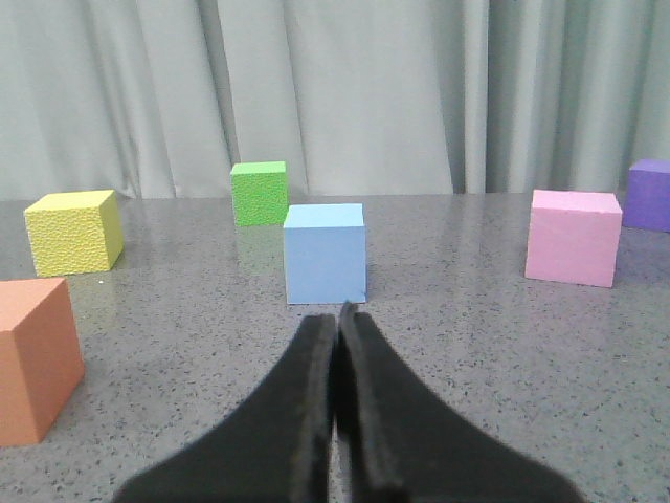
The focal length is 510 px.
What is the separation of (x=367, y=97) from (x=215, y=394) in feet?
1.576

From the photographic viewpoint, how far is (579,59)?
667mm

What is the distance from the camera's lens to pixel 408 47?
64.3 centimetres

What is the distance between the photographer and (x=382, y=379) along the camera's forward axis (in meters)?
0.085

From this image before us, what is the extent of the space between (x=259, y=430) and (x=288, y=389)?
1.3cm

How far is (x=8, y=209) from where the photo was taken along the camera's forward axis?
700mm

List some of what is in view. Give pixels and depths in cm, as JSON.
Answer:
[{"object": "smooth blue block", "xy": [326, 253], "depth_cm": 37.3}]

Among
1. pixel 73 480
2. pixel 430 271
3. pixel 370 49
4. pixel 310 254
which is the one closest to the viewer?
pixel 73 480

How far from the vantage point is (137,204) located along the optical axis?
0.695m

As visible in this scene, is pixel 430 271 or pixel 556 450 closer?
pixel 556 450

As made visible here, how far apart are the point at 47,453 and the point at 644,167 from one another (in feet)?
1.814

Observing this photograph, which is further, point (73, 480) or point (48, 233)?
point (48, 233)

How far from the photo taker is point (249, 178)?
56.3 cm

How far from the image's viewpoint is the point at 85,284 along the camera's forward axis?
440mm

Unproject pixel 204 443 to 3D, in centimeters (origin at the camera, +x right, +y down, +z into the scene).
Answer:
(-1.7, 2.8, 6.7)

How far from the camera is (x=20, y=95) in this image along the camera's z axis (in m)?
0.688

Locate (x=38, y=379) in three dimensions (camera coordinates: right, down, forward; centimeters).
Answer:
(-14.7, 7.5, 25.6)

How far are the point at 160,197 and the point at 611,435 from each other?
2.059 ft
